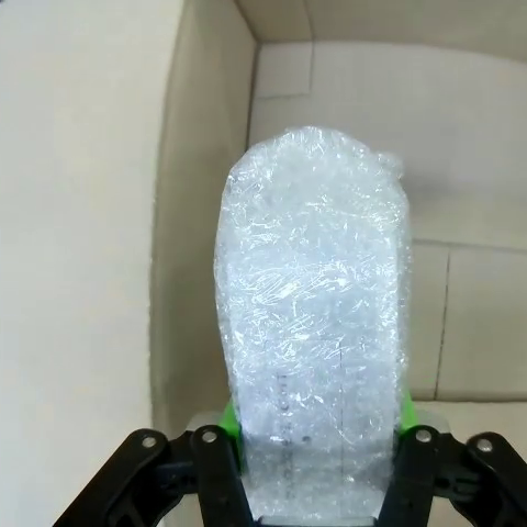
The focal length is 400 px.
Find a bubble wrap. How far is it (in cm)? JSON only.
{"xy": [313, 264], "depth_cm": 9.5}
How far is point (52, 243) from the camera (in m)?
0.133
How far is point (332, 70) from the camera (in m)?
0.220
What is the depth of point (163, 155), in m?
0.135
